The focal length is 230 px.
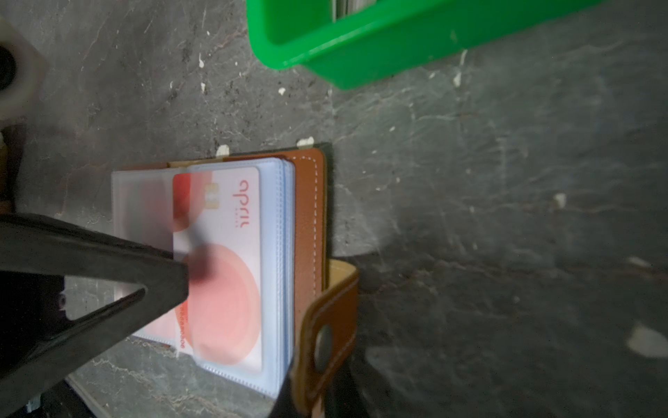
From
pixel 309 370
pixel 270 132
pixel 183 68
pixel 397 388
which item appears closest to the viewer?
pixel 309 370

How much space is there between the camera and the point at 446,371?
0.08m

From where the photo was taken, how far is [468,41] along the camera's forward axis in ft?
0.23

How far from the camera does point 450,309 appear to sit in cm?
7.7

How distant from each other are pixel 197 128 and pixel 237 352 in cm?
11.2

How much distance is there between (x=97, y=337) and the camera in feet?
0.28

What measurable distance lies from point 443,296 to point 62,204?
32.8 centimetres

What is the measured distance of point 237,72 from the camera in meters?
0.12

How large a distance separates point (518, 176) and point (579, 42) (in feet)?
0.11

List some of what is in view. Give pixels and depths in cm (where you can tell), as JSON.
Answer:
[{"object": "tan-brown leather card holder", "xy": [307, 225], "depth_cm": 9.3}, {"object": "small green plastic tray", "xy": [325, 65]}, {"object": "red-orange circle", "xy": [231, 261], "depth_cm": 10.6}]

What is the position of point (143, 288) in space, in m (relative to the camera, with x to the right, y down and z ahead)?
(-0.072, 0.030, 0.096)

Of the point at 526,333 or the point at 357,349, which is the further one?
the point at 357,349

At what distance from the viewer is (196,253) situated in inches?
4.55

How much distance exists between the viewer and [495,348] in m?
0.07

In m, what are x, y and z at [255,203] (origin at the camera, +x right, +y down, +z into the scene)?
(-0.027, -0.003, 0.100)

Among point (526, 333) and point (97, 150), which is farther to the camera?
point (97, 150)

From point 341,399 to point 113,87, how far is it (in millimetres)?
238

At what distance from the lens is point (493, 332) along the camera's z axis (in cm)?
7.2
